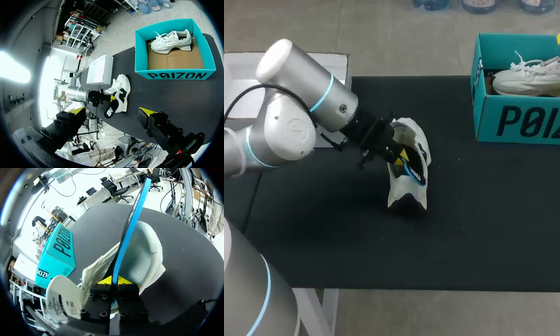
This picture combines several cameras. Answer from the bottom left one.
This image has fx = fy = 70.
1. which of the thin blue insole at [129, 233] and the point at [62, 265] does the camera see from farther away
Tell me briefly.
the point at [62, 265]
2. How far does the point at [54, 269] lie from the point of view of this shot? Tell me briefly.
About 9.1 inches from the camera.
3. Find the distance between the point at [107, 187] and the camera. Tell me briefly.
Estimated at 63.5 inches.
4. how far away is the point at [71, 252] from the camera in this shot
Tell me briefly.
Maybe 13.9 inches.
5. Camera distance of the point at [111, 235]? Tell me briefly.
Estimated at 11.2 inches.
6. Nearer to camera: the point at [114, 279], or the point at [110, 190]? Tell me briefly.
The point at [114, 279] is the nearer one.
